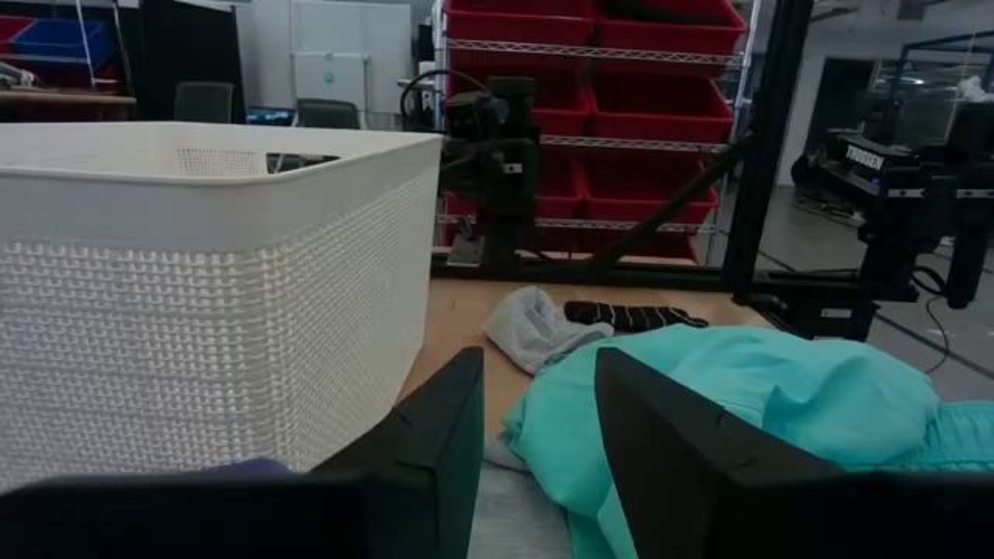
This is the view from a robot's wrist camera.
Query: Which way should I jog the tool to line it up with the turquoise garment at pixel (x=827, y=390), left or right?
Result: right
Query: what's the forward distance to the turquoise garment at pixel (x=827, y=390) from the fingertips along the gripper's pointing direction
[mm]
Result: 171 mm
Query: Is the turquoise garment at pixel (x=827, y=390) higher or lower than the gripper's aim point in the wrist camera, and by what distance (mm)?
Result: 111 mm down
